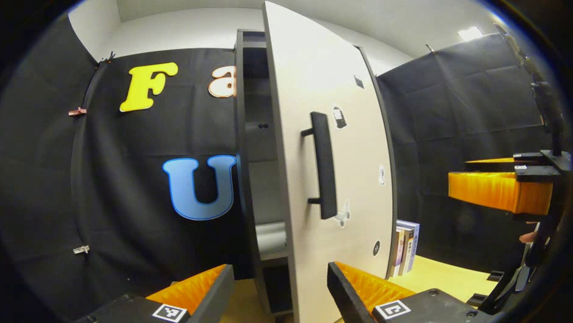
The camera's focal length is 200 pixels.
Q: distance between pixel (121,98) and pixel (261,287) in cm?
About 108.0 cm.

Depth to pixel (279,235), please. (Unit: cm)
About 53.5 cm.

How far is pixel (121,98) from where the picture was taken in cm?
About 66.7 cm.

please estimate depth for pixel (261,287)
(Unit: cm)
About 37.8 cm.

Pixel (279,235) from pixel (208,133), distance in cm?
About 59.9 cm.

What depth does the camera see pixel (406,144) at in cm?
About 109.9 cm.

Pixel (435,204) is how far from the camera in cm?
About 90.3 cm.

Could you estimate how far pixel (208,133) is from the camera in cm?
About 83.3 cm.

